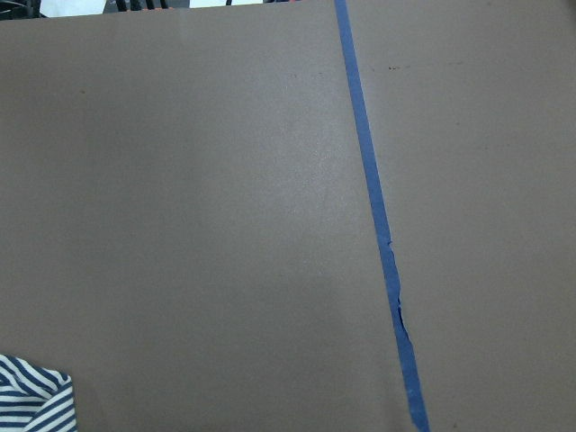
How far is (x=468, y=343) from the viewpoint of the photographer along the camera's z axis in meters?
0.28

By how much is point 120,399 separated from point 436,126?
0.30 m

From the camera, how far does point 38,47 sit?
0.34 m

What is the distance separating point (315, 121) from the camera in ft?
1.07

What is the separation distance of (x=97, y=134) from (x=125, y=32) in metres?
0.10

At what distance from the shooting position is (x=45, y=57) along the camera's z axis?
0.34 metres

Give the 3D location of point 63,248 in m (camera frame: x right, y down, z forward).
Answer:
(-0.155, 0.023, 0.285)

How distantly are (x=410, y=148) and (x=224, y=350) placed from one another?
0.661ft

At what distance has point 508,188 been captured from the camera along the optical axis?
1.033ft

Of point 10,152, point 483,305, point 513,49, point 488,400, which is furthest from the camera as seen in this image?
point 513,49

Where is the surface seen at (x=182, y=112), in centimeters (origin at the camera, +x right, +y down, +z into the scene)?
(-8.3, -8.0, 32.5)

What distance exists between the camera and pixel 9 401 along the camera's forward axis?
249 millimetres

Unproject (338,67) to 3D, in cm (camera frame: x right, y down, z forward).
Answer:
(4.1, -12.3, 34.6)

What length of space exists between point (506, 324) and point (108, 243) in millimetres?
277

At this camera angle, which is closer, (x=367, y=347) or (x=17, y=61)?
(x=367, y=347)

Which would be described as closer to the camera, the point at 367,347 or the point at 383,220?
the point at 367,347

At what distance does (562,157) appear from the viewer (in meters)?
0.33

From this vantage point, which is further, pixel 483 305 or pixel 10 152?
pixel 10 152

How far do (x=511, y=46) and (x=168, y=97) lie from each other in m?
0.30

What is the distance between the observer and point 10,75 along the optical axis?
330mm

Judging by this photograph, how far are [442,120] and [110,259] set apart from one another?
0.27 metres

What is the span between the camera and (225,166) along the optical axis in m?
0.31

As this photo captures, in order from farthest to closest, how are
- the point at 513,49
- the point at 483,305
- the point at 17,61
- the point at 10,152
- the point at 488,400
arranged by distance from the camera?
the point at 513,49, the point at 17,61, the point at 10,152, the point at 483,305, the point at 488,400
